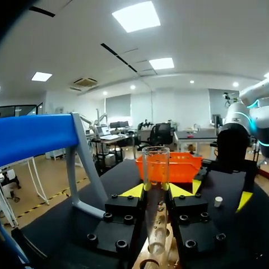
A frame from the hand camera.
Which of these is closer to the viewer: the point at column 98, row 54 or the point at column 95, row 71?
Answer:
the point at column 98, row 54
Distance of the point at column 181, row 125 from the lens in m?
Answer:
4.88 meters
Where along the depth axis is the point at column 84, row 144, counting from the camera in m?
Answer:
0.24 meters
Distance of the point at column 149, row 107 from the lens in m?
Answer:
5.39 meters
